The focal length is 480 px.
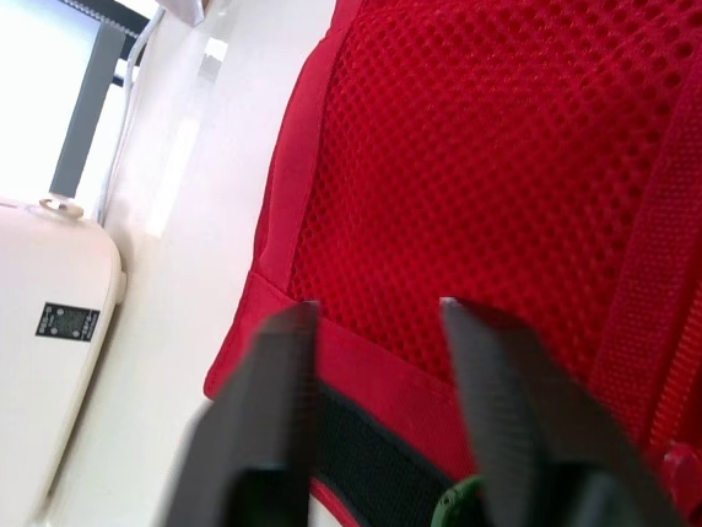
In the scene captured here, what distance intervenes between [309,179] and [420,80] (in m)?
0.045

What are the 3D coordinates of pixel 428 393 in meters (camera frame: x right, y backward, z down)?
(0.017, -0.106, 0.029)

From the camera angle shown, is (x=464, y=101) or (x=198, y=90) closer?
(x=464, y=101)

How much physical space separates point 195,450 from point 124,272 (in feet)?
0.898

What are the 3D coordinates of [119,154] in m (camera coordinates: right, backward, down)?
(-0.191, -0.388, -0.090)

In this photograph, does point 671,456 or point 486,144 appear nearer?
point 671,456

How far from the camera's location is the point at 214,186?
23.7cm

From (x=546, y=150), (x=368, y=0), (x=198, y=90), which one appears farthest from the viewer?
(x=198, y=90)

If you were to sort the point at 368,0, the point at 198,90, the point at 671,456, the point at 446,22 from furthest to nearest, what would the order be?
the point at 198,90 → the point at 368,0 → the point at 446,22 → the point at 671,456

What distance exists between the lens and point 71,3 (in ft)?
1.812

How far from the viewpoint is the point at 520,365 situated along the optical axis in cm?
7.7

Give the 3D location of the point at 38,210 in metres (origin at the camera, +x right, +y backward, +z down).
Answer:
(-0.178, -0.266, -0.030)

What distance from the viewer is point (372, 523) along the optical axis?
0.364 ft

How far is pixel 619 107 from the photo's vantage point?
0.297 feet

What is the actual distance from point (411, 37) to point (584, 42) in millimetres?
47

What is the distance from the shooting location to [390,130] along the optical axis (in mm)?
128

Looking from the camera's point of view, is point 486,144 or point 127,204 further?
point 127,204

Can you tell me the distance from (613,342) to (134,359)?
0.244m

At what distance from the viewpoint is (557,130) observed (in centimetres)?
9.8

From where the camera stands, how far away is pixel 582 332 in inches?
3.48

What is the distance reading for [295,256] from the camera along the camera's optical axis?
5.99 inches

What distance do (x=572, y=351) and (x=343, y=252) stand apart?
0.067 metres
